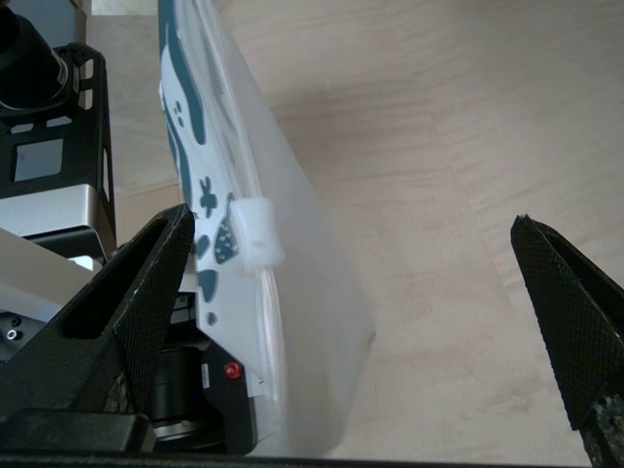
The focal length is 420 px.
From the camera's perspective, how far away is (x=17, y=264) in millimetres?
332

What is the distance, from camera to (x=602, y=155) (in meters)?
0.246

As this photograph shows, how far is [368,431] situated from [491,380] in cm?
6.3

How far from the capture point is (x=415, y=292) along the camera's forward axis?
0.220 meters

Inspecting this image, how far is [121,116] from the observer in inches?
53.63

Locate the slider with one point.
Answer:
(255, 234)

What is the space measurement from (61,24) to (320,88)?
59.89 inches

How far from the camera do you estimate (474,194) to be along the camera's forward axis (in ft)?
0.797

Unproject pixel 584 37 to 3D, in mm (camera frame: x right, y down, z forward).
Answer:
(187, -135, 281)

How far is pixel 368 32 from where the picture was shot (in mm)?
305

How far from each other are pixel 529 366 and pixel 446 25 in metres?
0.239

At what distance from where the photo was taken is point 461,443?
0.186 meters

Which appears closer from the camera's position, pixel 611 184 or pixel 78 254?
pixel 611 184

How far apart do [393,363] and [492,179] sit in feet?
0.407

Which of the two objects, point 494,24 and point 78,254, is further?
point 78,254

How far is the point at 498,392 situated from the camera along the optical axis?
19.3 cm

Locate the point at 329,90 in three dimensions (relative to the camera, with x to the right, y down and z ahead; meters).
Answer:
(0.013, -0.099, 0.288)
